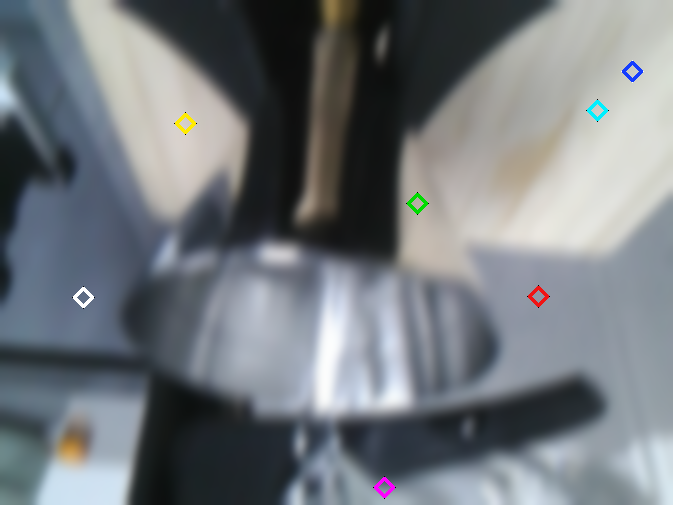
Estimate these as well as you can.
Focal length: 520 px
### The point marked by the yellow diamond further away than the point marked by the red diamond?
no

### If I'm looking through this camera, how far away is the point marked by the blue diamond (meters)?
0.207 meters

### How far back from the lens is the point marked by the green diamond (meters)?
0.060 meters

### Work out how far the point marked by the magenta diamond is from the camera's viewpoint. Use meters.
0.085 meters

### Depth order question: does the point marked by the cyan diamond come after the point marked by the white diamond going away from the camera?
no

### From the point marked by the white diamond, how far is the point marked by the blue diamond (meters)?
0.780 meters

